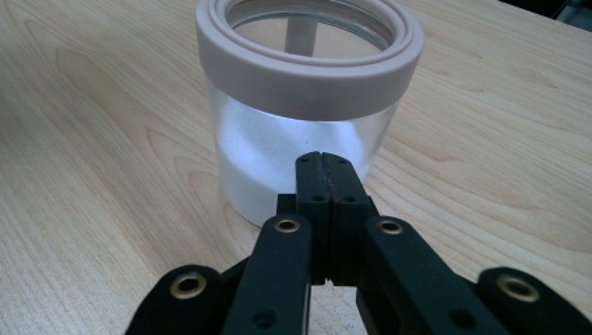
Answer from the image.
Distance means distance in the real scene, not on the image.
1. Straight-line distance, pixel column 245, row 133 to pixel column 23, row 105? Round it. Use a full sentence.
A string stretched from pixel column 245, row 133 to pixel column 23, row 105 would measure 18 cm.
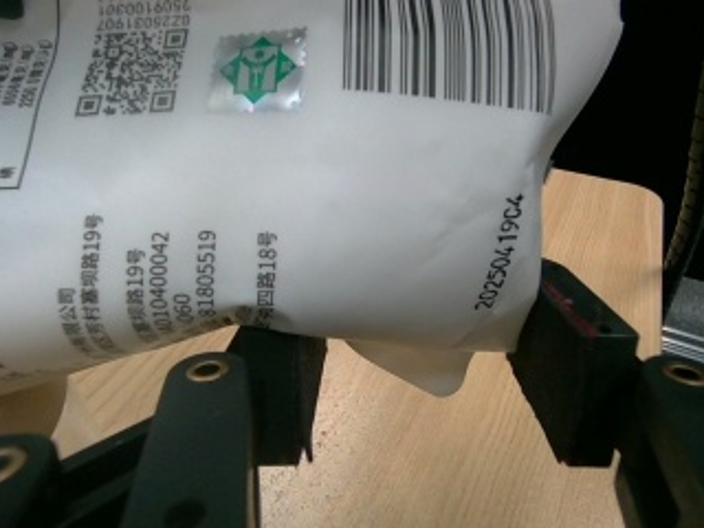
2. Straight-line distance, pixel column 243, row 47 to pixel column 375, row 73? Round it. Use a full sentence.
A string stretched from pixel column 243, row 47 to pixel column 375, row 73 would measure 2 cm.
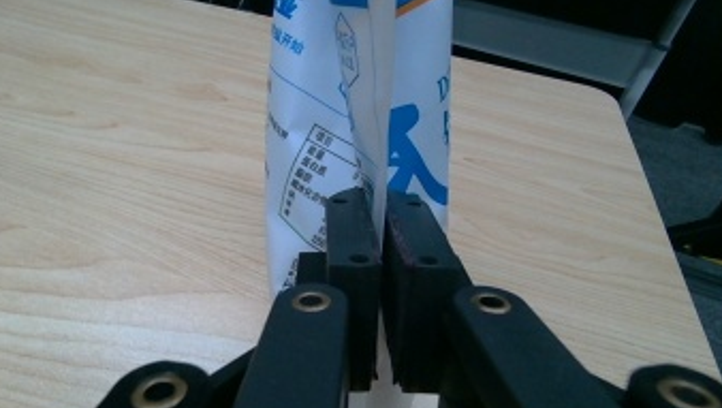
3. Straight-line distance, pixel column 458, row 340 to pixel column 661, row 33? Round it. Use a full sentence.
A string stretched from pixel column 458, row 340 to pixel column 661, row 33 would measure 161 cm.
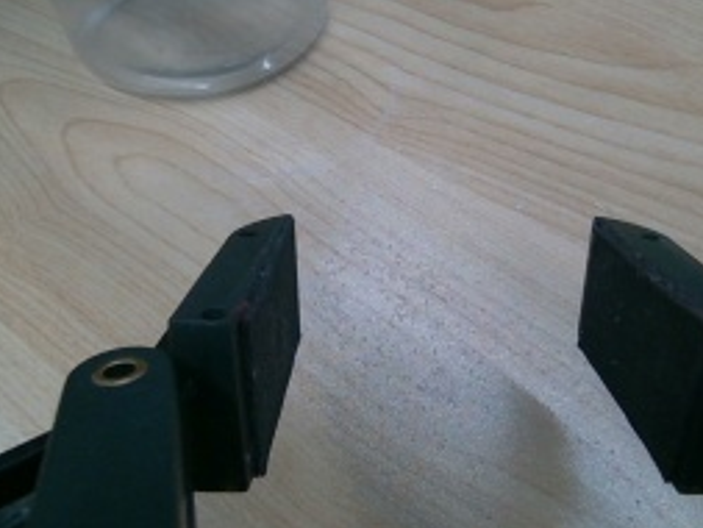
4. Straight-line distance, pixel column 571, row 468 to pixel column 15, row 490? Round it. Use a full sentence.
A string stretched from pixel column 571, row 468 to pixel column 15, row 490 would measure 9 cm.
